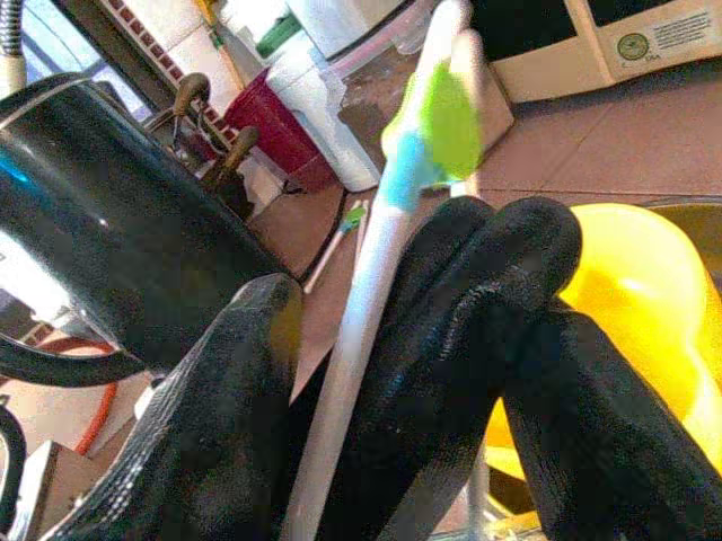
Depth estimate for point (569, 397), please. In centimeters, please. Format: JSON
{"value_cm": 6.5}
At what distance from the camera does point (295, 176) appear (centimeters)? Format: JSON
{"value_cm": 63.3}
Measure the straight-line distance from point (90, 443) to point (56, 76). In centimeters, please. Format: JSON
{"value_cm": 50.1}
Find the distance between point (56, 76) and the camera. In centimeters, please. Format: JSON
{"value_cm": 32.2}
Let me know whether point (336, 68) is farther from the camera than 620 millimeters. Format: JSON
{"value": false}
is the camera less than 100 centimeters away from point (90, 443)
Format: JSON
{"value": true}
